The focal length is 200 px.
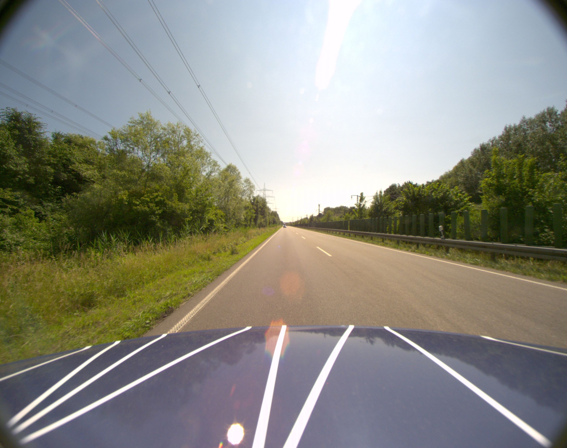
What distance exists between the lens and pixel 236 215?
3160 centimetres

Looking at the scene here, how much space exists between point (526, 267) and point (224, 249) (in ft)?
46.8

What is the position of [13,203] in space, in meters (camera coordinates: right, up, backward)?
(-28.15, 2.29, -20.64)

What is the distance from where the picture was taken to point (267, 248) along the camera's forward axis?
14.1m

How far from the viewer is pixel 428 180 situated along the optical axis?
62.1 m

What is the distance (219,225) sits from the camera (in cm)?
1864

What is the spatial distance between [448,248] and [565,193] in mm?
3881

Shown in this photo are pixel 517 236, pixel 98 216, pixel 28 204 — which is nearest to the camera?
pixel 517 236

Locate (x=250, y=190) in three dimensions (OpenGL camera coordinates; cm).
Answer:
(-521, 544, -3024)

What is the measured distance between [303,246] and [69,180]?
97.0 feet

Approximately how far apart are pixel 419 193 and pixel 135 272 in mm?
17130

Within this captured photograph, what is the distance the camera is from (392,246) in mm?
12597

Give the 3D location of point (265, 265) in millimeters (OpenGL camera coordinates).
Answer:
(-809, -1639, -8439)

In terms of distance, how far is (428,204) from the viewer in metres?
13.9

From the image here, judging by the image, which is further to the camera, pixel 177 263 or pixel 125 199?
pixel 125 199

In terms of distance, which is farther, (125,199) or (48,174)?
(48,174)

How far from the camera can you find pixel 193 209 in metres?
14.2

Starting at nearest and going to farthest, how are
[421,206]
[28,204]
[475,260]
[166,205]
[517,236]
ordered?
[475,260] → [517,236] → [166,205] → [421,206] → [28,204]

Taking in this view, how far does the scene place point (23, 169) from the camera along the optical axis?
18.2 m

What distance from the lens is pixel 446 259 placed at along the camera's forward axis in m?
8.22

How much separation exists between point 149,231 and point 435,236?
58.0 feet

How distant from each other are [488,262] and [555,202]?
310 centimetres

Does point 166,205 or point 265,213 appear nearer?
point 166,205
